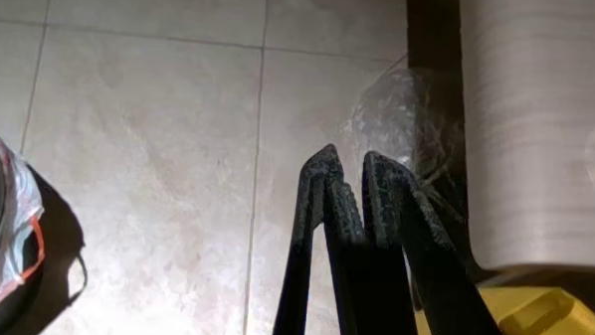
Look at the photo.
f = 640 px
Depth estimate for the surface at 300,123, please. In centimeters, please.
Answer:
89.7 centimeters
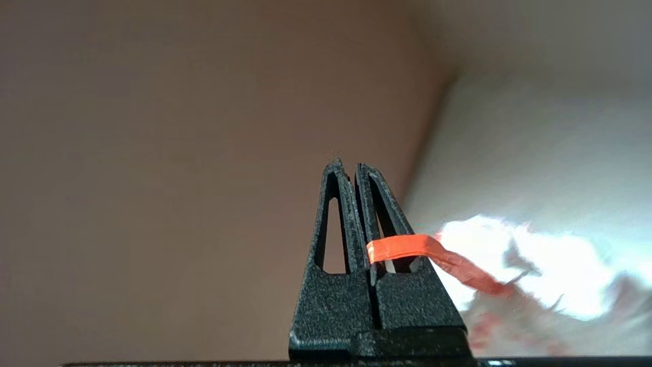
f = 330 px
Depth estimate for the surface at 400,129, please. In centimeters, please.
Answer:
105.7 centimeters
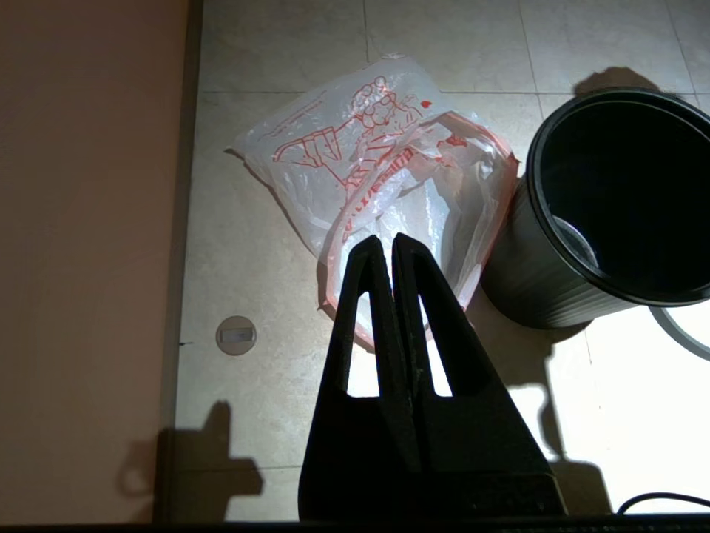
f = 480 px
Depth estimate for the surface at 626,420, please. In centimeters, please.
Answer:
72.5 centimeters
